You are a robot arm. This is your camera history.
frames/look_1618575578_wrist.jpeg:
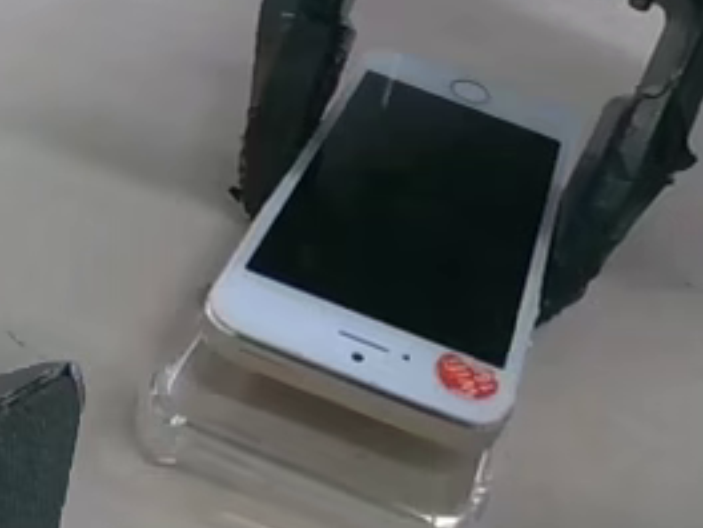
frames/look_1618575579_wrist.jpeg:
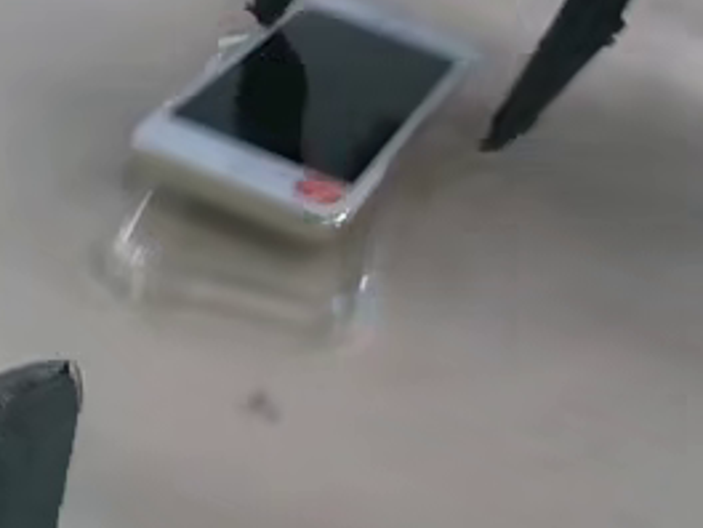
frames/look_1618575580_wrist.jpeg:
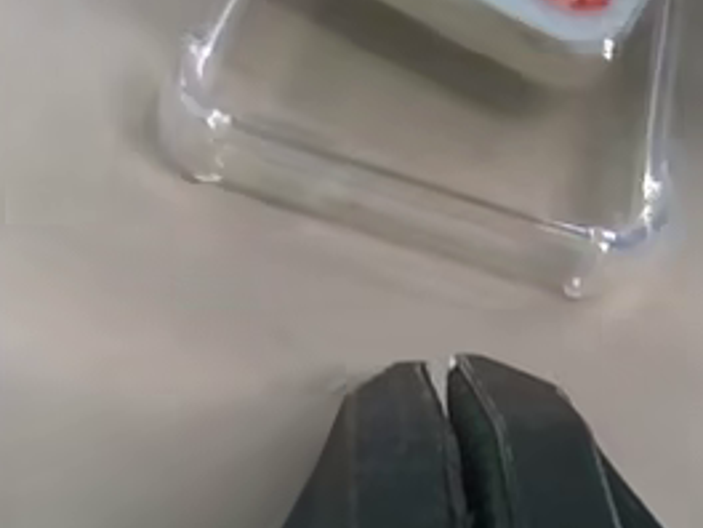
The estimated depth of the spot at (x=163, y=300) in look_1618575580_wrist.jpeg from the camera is 4 inches.
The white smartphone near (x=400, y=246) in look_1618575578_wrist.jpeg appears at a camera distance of 8 inches.
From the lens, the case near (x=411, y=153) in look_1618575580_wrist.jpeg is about 5 inches away.
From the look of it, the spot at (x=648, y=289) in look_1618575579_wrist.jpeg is 11 inches from the camera.
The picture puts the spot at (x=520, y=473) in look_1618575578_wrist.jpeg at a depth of 7 inches.
